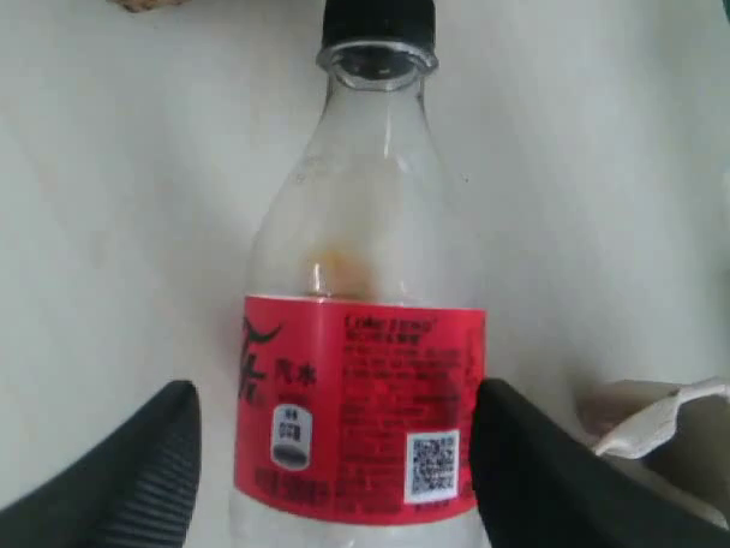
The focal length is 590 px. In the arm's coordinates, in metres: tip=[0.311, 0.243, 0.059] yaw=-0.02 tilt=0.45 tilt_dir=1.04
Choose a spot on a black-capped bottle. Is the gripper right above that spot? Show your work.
Black-capped bottle: pixel (358, 240)
Going straight down, the gripper lands at: (335, 416)
Gap right in the picture ≈ 0.006 m
Gap up in the picture ≈ 0.038 m
Picture right, in the arm's axes = (cos(yaw), sin(yaw)) = (cos(-0.02), sin(-0.02)) = (1.000, -0.020)
Picture up, in the arm's axes = (-sin(yaw), cos(yaw)) = (0.020, 1.000)
Move = gap right × picture right + gap up × picture up = 0.006 × (1.000, -0.020) + 0.038 × (0.020, 1.000) = (0.007, 0.038) m
New position = tip + move = (0.311, 0.243) + (0.007, 0.038) = (0.318, 0.281) m
Distance to move = √(0.007² + 0.038²) = 0.039 m
Lined up (within 0.02 m)? 0.039 ≥ 0.02, so no
